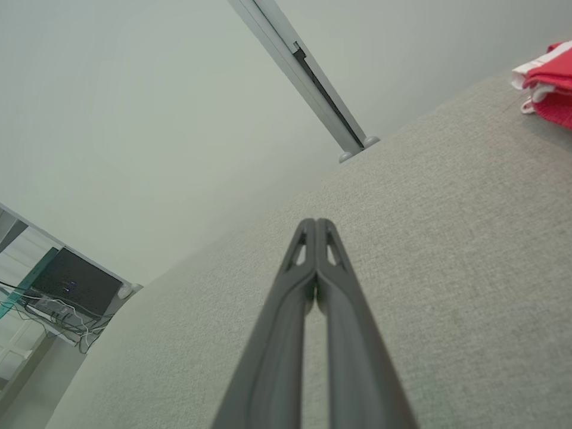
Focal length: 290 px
Which one is farther, camera-wise: the spot at (527, 124) or the spot at (535, 282)?
A: the spot at (535, 282)
B: the spot at (527, 124)
B
What's the range from the camera to the spot at (203, 134)?
A: 737 millimetres
B: 1132 millimetres
A
Which is nearest the camera out of the spot at (424, 58) and the spot at (23, 359)?
A: the spot at (424, 58)
B: the spot at (23, 359)
A
Say whether the spot at (190, 103) is located less than 1200 millimetres from the camera that shot this.
A: No
B: Yes
B
